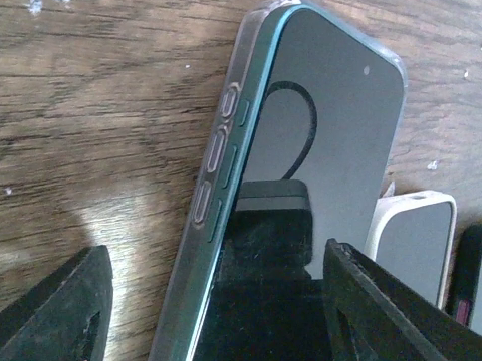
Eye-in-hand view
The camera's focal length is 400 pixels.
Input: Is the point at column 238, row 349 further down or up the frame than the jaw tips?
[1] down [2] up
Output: [1] down
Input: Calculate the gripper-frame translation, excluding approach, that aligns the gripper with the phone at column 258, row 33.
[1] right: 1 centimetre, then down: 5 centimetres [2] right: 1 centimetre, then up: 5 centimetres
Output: [2] right: 1 centimetre, then up: 5 centimetres
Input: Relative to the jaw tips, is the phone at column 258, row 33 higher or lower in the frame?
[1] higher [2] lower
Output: [1] higher
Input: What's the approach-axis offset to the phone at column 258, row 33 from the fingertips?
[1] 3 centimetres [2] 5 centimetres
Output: [1] 3 centimetres
